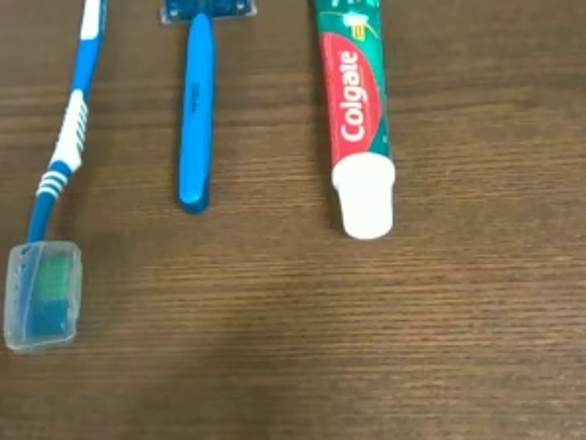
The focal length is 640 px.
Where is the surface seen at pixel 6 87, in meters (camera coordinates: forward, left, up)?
(0.283, 0.131, 0.060)

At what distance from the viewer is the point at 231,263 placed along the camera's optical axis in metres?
0.23

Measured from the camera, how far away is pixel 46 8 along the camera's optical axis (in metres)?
0.31

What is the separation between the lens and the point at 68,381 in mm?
210

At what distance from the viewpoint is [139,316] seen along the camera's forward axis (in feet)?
0.72

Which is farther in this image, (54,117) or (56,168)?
(54,117)

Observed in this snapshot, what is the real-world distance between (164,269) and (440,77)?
0.14 m

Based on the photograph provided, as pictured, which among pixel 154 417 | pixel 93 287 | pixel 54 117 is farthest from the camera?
pixel 54 117

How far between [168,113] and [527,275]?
15.3cm

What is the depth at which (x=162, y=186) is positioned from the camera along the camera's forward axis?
0.25m

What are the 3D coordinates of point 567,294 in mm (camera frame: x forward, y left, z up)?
(211, -88, -24)

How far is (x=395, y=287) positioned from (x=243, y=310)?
0.05 metres

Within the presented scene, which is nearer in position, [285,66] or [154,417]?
[154,417]

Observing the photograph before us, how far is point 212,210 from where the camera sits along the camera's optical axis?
239mm

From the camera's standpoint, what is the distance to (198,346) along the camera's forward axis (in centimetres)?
21.3

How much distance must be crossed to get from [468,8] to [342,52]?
72 millimetres

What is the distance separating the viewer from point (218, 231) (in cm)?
23.4

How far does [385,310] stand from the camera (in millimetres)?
213

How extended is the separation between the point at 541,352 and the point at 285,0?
18.9 centimetres

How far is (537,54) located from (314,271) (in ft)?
0.44

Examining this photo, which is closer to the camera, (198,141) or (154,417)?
(154,417)

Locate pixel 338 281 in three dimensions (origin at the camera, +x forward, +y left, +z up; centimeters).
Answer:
(22.0, -1.5, -2.0)

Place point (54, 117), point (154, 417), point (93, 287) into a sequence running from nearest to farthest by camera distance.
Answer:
point (154, 417) → point (93, 287) → point (54, 117)
